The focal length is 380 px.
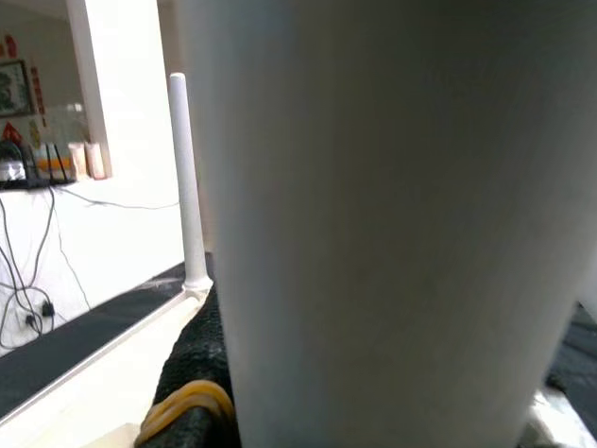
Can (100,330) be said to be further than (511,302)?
Yes

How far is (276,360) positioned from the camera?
5.7 cm

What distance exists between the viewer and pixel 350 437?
0.185 ft

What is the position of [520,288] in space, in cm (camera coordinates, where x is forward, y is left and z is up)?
(5.0, -2.9, -0.8)

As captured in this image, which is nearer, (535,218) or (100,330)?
(535,218)

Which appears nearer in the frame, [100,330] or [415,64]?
[415,64]

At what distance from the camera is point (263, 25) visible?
4.4 centimetres

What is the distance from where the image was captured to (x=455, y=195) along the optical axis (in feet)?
0.145

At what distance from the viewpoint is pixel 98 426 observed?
0.380 meters

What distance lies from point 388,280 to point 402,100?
0.022m

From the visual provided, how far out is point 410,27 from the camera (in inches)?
1.54

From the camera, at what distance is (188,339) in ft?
0.242

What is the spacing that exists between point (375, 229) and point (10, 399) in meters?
0.542

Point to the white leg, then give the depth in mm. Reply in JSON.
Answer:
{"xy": [375, 225], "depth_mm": 46}

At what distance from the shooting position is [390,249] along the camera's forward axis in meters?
0.047

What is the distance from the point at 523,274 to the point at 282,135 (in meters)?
0.035

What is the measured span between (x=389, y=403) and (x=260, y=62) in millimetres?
48

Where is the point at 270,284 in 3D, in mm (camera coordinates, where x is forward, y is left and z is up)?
(53, 4, -8)
